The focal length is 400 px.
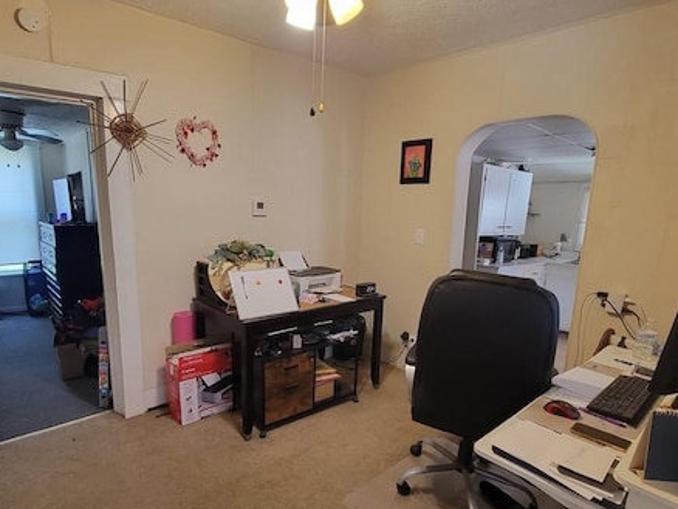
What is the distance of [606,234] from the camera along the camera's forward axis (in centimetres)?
259

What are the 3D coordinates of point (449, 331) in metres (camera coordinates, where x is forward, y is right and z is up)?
(1.71, 0.46, -0.33)

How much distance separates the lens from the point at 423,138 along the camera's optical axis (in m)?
3.43

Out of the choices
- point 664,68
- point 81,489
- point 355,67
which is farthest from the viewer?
point 355,67

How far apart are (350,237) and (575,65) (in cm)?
203

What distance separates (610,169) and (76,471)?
11.4ft

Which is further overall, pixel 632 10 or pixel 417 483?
pixel 632 10

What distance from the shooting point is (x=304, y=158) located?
134 inches

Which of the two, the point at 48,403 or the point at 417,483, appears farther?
the point at 48,403

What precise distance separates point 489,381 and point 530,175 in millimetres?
3989

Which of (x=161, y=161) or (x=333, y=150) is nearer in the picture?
(x=161, y=161)

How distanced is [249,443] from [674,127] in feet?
9.62

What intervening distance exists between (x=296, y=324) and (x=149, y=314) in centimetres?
101

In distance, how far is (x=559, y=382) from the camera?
5.25 feet

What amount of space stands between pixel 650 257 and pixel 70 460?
3.48 m

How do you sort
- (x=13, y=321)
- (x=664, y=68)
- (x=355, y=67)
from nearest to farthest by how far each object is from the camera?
(x=664, y=68) → (x=355, y=67) → (x=13, y=321)

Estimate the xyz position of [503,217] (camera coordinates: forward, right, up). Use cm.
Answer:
(468, 180, 38)

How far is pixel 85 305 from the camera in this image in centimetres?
353

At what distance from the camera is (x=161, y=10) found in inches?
98.2

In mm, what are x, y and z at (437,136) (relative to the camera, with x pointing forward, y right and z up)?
(3336, 748, 900)

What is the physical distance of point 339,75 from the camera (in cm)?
359

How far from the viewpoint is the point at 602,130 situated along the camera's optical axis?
8.48 ft

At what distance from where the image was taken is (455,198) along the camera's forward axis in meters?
3.28
